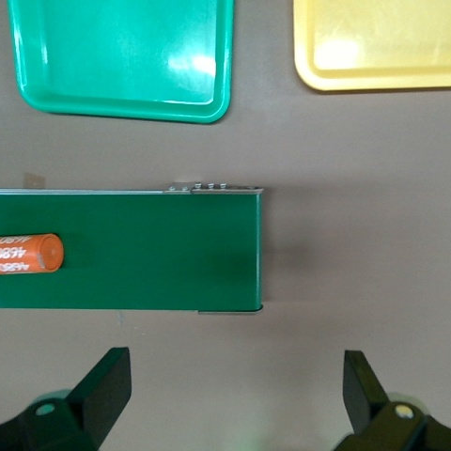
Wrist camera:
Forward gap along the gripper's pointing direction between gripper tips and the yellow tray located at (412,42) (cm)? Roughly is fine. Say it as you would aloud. thirty centimetres
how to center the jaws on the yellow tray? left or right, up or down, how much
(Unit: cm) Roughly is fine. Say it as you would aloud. nineteen centimetres to the right; twenty-five centimetres up
